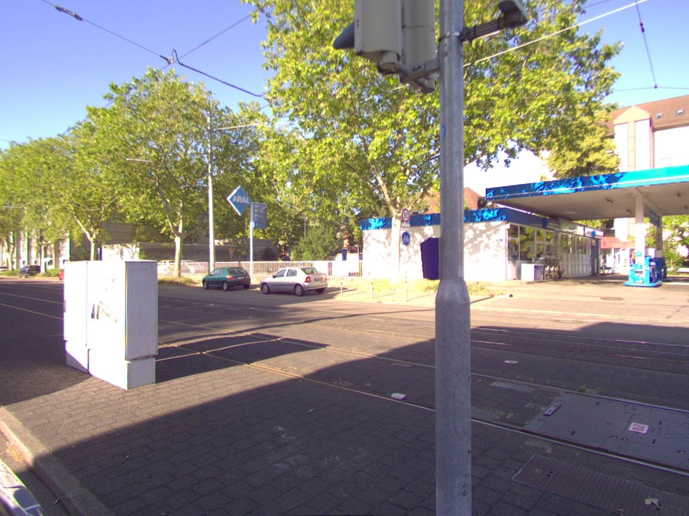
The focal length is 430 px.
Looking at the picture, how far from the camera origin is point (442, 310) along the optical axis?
14.5 meters

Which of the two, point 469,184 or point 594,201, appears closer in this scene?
point 469,184

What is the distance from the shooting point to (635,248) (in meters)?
43.6

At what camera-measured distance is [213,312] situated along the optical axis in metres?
12.3

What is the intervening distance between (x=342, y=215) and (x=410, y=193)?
3664 cm

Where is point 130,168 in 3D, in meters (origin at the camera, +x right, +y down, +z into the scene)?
(-14.74, -5.97, 29.28)

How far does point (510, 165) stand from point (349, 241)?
51401mm

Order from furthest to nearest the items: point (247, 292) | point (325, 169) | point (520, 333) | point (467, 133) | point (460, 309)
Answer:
1. point (247, 292)
2. point (325, 169)
3. point (460, 309)
4. point (520, 333)
5. point (467, 133)

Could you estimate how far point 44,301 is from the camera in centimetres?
1711

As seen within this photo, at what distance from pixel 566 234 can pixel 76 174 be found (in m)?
42.2

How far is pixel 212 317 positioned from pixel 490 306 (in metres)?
9.51

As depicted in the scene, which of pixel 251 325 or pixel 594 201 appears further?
pixel 594 201

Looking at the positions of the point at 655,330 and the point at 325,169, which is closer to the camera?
the point at 655,330

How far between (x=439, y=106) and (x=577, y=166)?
55.2 metres

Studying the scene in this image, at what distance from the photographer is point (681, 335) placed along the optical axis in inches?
320

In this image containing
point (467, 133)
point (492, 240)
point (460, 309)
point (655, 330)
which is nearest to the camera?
point (467, 133)

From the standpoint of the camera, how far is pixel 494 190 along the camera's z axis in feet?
75.6

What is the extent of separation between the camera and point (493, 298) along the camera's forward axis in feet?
57.6

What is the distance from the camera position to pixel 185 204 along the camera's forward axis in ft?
115

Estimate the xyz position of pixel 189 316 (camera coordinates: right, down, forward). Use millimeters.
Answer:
(-4115, 1505, 11316)

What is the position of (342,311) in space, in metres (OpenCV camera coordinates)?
(-0.04, 1.52, 12.49)

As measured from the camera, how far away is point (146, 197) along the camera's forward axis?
3386 cm

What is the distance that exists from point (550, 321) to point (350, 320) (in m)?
4.86
